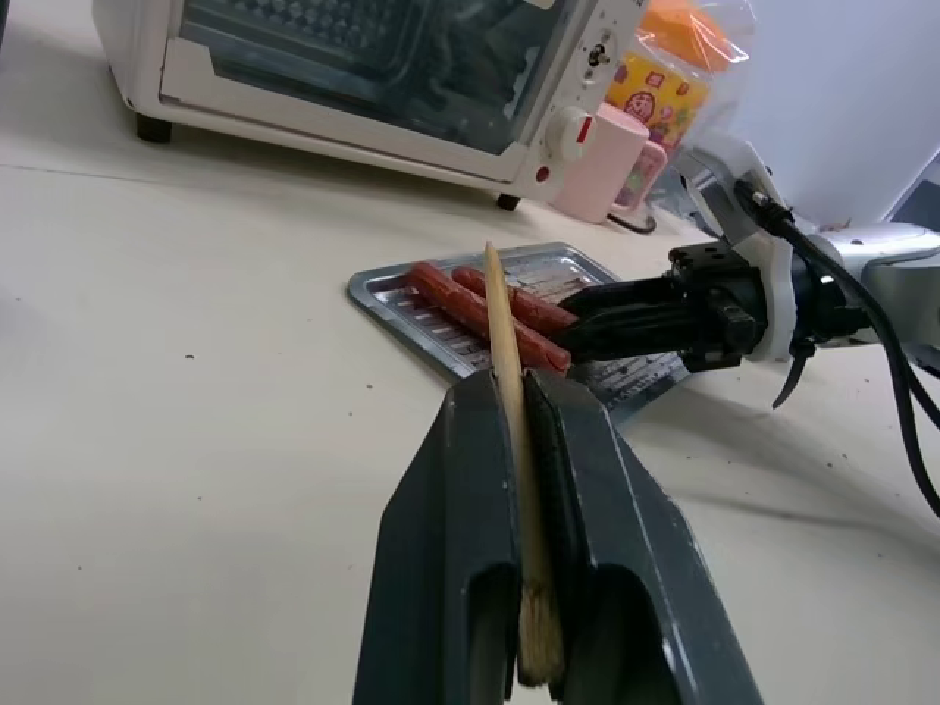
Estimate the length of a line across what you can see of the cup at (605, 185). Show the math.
Actual size ≈ 10.4 cm
Endpoints: (587, 220), (639, 123)
Apparent size = √((639 - 587)² + (220 - 123)²) = 110 px
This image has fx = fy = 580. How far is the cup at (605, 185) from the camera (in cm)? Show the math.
Depth = focal length · actual size / apparent size = 580 · 10.4 / 110 = 54.8 cm
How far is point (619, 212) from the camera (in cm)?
60.2
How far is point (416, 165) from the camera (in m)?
0.39
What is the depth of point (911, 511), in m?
0.32
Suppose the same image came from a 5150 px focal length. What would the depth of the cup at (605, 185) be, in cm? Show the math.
Depth = focal length · actual size / apparent size = 5150 · 10.4 / 110 = 486.9 cm
